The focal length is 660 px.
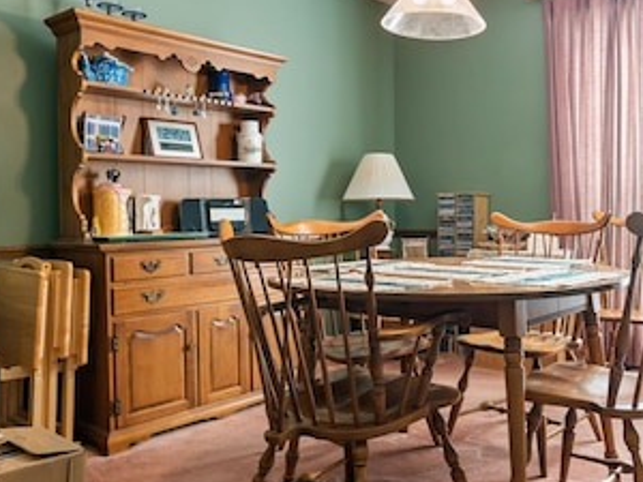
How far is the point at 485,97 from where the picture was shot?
4362 millimetres

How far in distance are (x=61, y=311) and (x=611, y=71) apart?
3.06 metres

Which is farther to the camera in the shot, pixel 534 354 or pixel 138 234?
pixel 138 234

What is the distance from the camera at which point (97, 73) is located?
328cm

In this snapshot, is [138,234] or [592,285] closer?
[592,285]

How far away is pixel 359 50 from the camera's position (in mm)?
4719

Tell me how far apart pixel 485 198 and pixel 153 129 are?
2055 millimetres

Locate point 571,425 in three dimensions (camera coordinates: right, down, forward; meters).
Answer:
(0.85, 0.63, 2.15)

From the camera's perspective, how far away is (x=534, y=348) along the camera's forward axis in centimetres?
266

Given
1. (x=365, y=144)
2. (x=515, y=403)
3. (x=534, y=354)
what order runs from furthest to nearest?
(x=365, y=144) > (x=534, y=354) > (x=515, y=403)

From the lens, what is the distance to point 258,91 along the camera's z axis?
403cm

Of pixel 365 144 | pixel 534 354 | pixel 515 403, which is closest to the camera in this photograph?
pixel 515 403

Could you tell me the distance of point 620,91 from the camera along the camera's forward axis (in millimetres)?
3519

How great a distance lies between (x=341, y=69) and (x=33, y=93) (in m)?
2.00

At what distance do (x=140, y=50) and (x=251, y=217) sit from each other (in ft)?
3.36

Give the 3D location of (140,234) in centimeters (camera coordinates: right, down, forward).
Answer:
(-81, -4, 329)

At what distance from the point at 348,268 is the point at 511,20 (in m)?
2.71

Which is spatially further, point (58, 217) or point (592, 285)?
point (58, 217)

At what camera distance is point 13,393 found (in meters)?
3.08

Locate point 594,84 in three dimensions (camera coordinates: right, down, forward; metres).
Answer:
(1.63, -0.94, 3.65)

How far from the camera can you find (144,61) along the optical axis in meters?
3.62

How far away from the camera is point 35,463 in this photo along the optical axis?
1539 mm

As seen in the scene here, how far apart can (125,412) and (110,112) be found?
1.45 metres
